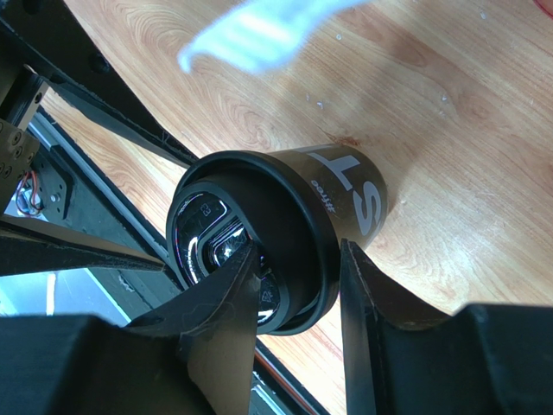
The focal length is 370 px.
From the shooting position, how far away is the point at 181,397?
0.202 feet

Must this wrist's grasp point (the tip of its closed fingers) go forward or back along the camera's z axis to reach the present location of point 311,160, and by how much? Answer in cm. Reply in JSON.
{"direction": "forward", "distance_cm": 2.5}

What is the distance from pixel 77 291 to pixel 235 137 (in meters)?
0.40

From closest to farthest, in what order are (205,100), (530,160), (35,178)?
(530,160)
(205,100)
(35,178)

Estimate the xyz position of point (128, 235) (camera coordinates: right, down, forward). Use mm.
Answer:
(-162, 31, 420)

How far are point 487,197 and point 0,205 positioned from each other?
0.791 ft

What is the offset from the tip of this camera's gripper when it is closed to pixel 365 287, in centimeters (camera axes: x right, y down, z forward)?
(1.4, 0.4, -5.6)

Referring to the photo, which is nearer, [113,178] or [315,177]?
[315,177]

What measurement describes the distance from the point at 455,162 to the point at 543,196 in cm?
4.4

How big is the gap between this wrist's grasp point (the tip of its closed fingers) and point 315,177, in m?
0.03

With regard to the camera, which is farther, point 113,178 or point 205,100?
point 113,178

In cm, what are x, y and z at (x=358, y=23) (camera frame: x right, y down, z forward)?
(4.5, -10.1, 20.1)

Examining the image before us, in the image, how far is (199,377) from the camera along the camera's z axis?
0.209ft

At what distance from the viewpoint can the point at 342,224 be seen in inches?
6.32

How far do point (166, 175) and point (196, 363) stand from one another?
303 millimetres

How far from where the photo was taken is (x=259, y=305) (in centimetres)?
15.2

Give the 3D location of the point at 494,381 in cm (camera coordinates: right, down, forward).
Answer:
(2.0, 1.6, 3.3)

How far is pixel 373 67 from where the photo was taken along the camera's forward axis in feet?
0.67

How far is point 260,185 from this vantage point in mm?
148

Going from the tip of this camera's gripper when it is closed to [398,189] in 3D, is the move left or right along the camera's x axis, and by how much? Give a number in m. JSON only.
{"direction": "right", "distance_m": 0.065}

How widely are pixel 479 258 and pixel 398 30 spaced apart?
0.433 ft

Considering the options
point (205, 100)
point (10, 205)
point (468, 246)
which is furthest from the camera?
point (10, 205)

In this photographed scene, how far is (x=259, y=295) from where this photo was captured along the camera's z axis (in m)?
0.15

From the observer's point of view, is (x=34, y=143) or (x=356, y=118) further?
(x=356, y=118)

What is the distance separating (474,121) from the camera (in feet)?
0.60

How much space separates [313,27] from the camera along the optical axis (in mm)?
217

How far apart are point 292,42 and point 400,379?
216mm
